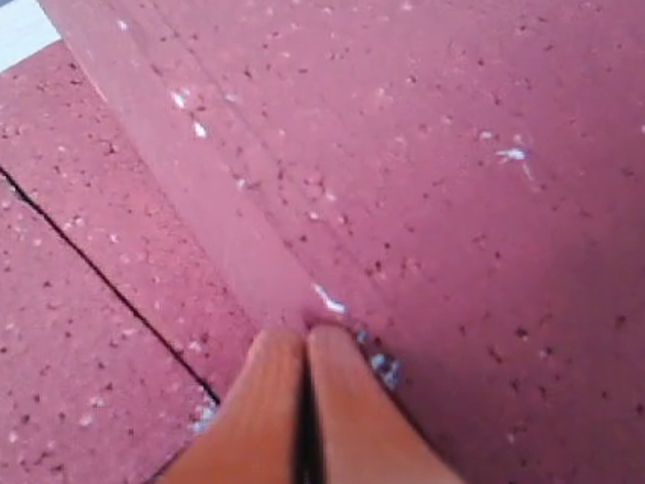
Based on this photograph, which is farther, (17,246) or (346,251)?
(17,246)

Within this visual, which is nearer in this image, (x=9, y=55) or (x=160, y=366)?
(x=160, y=366)

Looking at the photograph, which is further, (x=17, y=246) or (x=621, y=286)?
(x=17, y=246)

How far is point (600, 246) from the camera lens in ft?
0.417

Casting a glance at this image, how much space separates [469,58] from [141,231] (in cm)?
9.2

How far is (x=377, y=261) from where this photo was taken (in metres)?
0.123

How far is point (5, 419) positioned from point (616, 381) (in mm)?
122

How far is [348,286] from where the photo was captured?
120mm

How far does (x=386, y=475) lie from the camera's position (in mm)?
77

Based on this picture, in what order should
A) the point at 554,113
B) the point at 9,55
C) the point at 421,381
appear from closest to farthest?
the point at 421,381, the point at 554,113, the point at 9,55

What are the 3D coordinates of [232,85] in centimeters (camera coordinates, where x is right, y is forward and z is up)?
(-1.7, 13.8, 2.9)

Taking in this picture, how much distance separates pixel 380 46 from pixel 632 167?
51 mm

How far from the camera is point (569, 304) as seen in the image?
12.2 centimetres

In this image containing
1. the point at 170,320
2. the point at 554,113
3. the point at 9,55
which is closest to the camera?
the point at 554,113

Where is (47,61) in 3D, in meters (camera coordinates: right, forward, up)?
(-0.081, 0.216, 0.053)

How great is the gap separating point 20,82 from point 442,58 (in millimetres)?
128

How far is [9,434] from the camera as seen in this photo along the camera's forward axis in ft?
0.528

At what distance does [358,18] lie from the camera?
14.9cm

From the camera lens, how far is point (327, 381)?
0.319 feet

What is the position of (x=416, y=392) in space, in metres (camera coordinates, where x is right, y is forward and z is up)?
(0.014, 0.113, -0.022)

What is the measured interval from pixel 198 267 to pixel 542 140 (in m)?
0.089

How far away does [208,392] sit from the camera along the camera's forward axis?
170 millimetres
